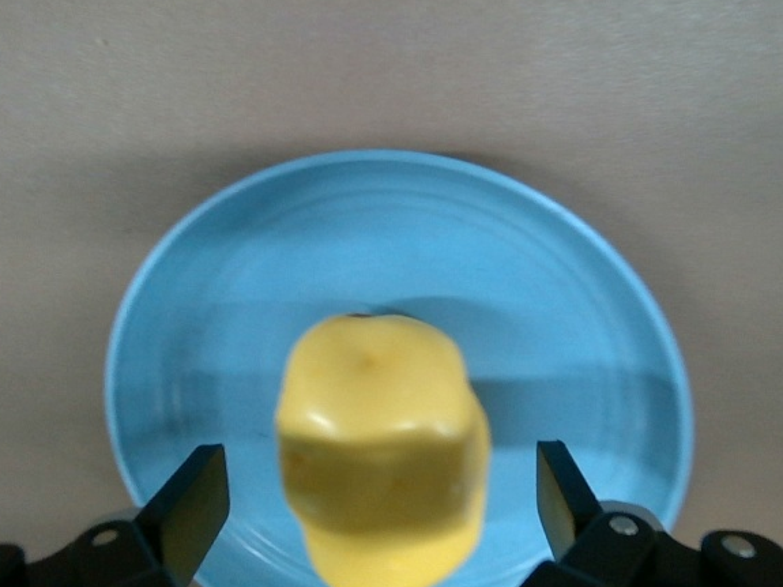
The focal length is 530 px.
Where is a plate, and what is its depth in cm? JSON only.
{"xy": [552, 296], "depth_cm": 17.8}
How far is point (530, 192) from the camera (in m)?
0.16
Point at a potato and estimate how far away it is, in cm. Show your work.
Pixel: (381, 452)
Opposite edges: (278, 455), (489, 455)
Apparent span = 489 - 278 = 211 px
Real span ~ 6.9 cm
Distance from the camera = focal length * real span / apparent span = 530 * 6.9 / 211 = 17.3 cm
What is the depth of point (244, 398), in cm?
20.2
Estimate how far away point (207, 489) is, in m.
0.14
